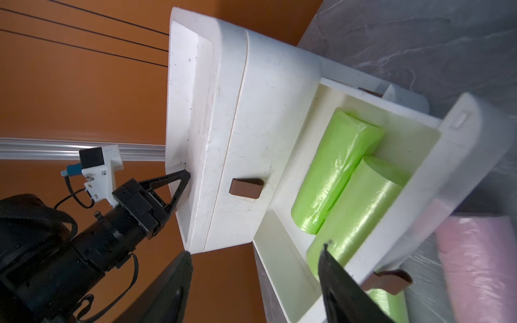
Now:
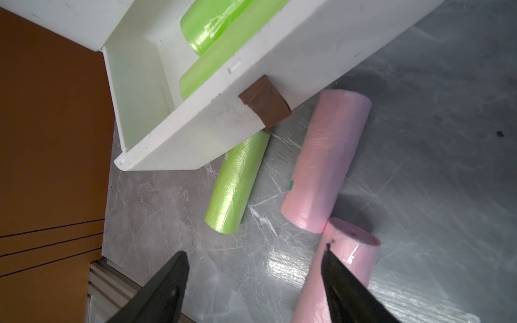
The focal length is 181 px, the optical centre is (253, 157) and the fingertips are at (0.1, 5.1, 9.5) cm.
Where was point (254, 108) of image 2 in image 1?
[376, 287]
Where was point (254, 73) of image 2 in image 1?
[365, 275]
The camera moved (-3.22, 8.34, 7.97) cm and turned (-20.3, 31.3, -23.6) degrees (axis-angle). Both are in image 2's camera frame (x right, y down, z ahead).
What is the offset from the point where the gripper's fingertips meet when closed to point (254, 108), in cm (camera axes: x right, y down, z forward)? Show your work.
In image 1: (376, 287)
Lens distortion: small, but non-square pixels can throw off triangulation
Depth ~ 12.3 cm
Right of the camera ~ 0.1 cm
Down from the camera ~ -3.1 cm
From the fingertips = (right, down, depth) - fingertips = (0.1, -3.1, 12.3) - (0.1, 5.1, 9.5) = (0.0, -8.2, 2.8) cm
Between the fingers? no
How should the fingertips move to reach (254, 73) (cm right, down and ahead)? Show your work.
In image 1: (365, 275)
Lens distortion: small, but non-square pixels can throw off triangulation
Depth ~ 10.3 cm
Right of the camera ~ 0.1 cm
Down from the camera ~ -4.5 cm
From the fingertips = (right, down, depth) - fingertips = (0.1, -4.5, 10.3) - (0.1, 5.1, 9.5) = (0.0, -9.6, 0.8) cm
Between the fingers? no
